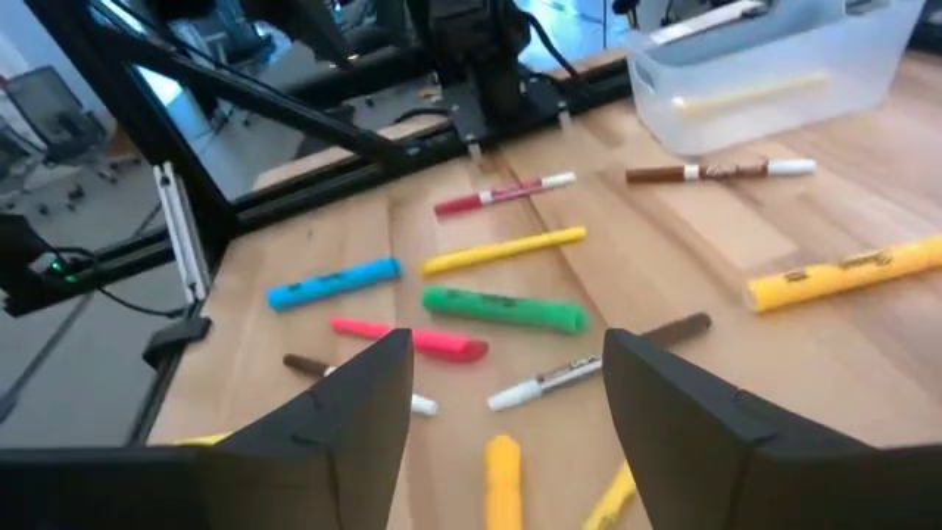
The gripper should back off from the pink marker at [445, 346]; which way should it move sideways?
Right.
Along the camera's axes, how far is it from the green marker at [505, 308] to the pink marker at [445, 346] in each of left/right, up/down and forward/back?
1.6 inches left, 1.0 inches down and 0.2 inches back.
